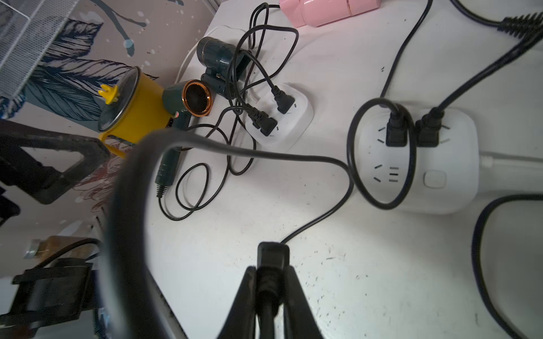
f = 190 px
Quick sanity check: the spot at [318, 205] more than 600 mm out from the camera?
a: Yes
b: No
Answer: b
Tell me if the spot at [258, 116] is nearer to the camera than 200 mm.
a: Yes
b: No
Answer: b
Does the spot at [203, 16] lie beyond 2000 mm of the camera?
a: No
b: Yes
Answer: a
